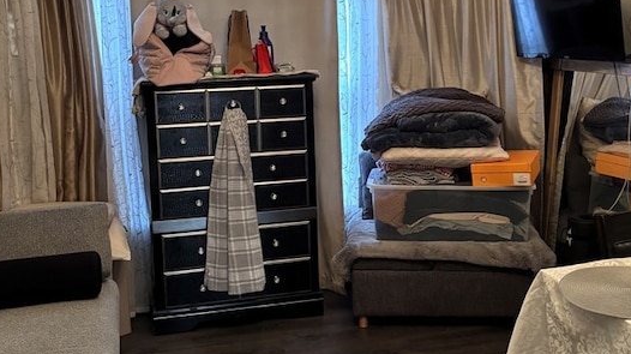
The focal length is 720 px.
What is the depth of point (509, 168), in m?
3.609
